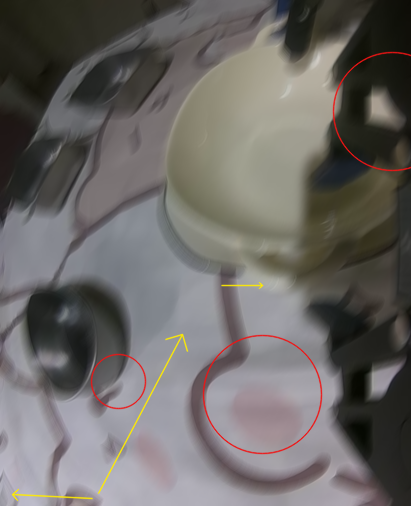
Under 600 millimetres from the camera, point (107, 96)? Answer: yes
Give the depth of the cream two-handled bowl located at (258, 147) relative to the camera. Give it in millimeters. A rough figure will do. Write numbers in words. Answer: two hundred twenty-two millimetres
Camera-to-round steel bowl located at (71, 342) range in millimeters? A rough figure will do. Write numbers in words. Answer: two hundred sixty millimetres
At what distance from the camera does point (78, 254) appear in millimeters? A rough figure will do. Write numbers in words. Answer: three hundred five millimetres
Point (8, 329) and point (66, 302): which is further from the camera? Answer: point (8, 329)
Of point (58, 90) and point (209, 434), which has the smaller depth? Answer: point (209, 434)
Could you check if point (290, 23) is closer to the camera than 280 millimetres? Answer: yes
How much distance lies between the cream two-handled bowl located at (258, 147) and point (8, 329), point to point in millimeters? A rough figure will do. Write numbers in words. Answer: three hundred eighty-seven millimetres
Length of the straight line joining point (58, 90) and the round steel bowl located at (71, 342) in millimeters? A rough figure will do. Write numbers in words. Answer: five hundred sixty-six millimetres
